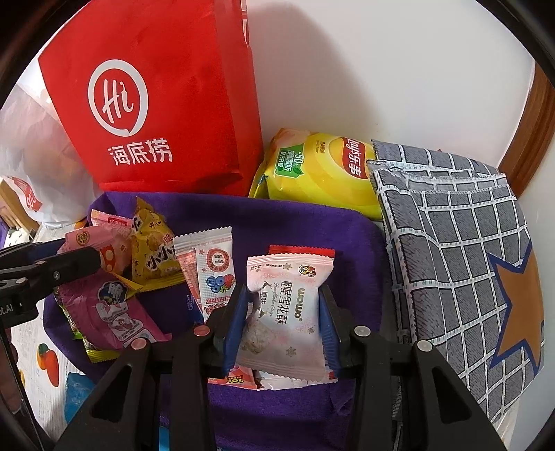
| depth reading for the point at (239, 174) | 191 millimetres |
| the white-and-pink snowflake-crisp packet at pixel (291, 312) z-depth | 103 millimetres |
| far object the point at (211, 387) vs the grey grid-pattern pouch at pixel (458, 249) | the grey grid-pattern pouch at pixel (458, 249) |
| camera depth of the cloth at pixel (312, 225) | 192 millimetres |
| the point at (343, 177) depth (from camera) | 208 millimetres |
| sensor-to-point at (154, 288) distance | 173 millimetres |
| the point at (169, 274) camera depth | 177 millimetres |
